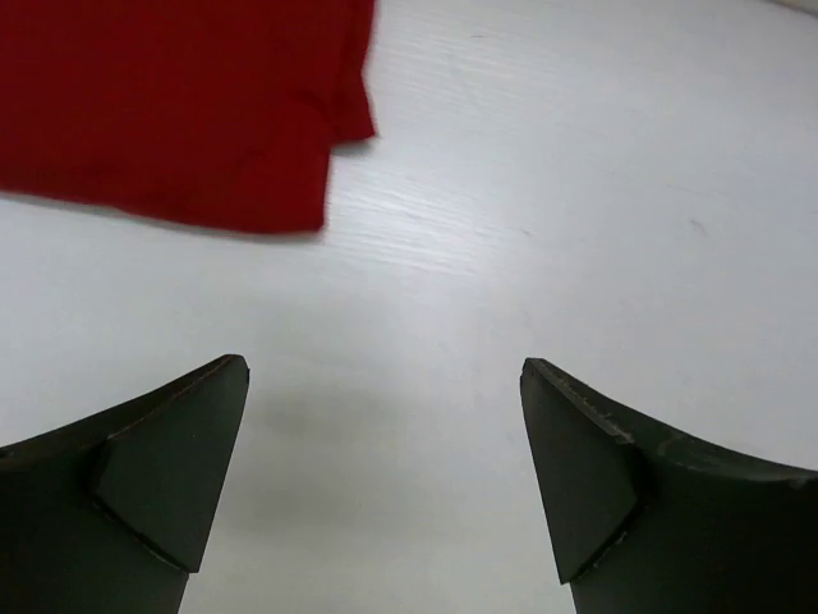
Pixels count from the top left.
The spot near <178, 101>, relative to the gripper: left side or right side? left
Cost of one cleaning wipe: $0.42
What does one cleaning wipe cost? $0.42
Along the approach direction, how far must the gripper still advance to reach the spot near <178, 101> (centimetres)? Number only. 19.5
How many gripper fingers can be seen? Two
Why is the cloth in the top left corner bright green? The cloth there is actually dark red, not green.
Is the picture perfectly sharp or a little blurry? A little blurry
